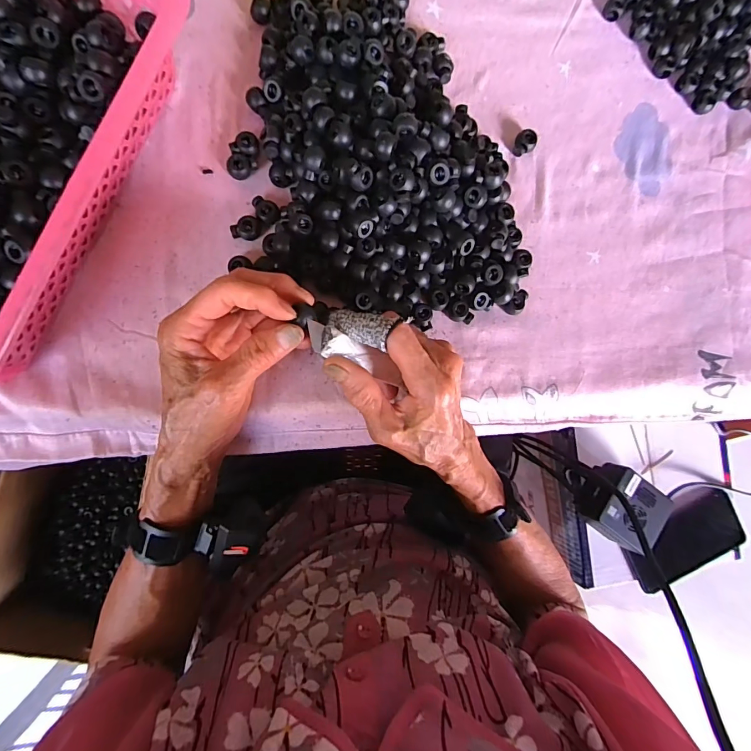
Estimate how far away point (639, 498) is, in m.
0.46
